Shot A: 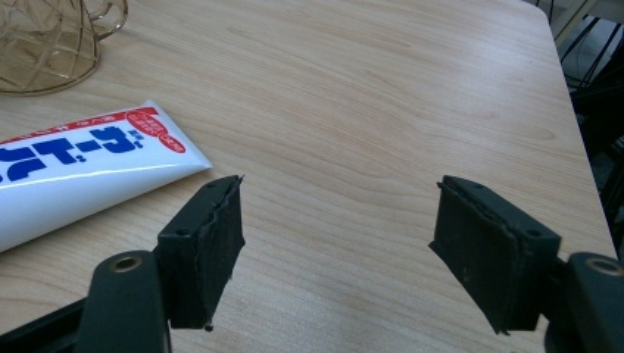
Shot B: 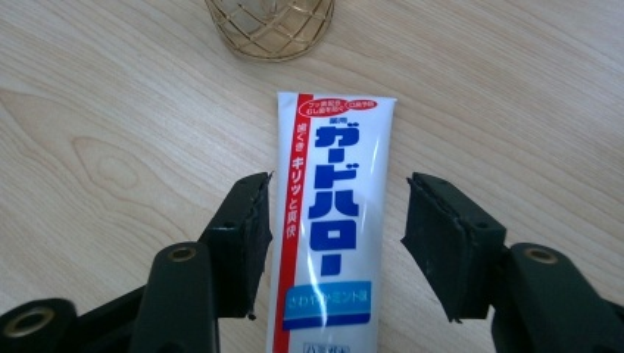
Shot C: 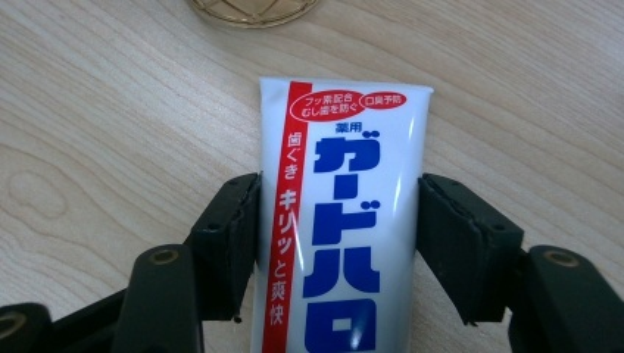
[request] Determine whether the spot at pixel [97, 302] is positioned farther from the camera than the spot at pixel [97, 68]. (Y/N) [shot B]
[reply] N
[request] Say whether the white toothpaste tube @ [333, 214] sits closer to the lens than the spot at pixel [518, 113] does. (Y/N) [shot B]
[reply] Y
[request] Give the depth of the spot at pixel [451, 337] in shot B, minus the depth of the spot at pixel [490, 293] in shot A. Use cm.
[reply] 6.2 cm
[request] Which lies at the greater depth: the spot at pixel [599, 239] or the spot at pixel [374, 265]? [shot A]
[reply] the spot at pixel [599, 239]
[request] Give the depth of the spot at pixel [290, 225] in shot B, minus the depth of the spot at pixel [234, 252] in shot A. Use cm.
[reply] 3.2 cm
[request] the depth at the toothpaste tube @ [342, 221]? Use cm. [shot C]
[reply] about 9.0 cm
